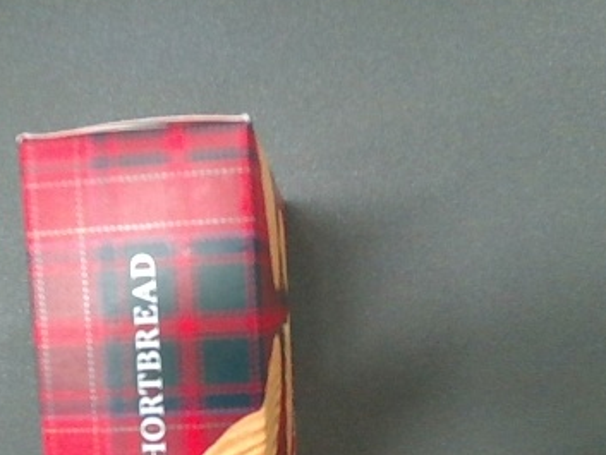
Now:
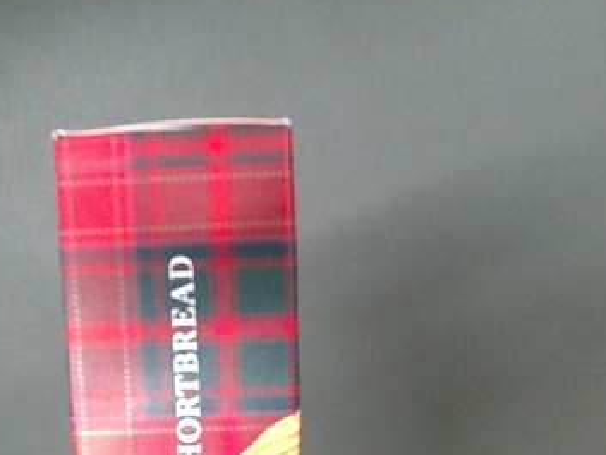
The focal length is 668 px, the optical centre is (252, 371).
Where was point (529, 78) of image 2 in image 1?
out of view
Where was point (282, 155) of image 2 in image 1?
moved
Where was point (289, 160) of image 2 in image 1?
moved
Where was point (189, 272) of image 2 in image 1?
moved
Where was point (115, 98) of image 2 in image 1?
[130, 65]
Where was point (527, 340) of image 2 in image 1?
out of view
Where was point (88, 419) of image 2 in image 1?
moved
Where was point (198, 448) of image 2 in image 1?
moved
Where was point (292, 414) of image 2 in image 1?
moved
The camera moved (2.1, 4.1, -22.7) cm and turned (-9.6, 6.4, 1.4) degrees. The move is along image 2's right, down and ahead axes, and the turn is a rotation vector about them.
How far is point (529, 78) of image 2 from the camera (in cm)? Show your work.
In image 1: out of view, so can't triangulate
Depth by eye ≈ 41.1 cm
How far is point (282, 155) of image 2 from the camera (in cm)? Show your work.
In image 1: it moved, so can't triangulate
Depth by eye ≈ 11.0 cm
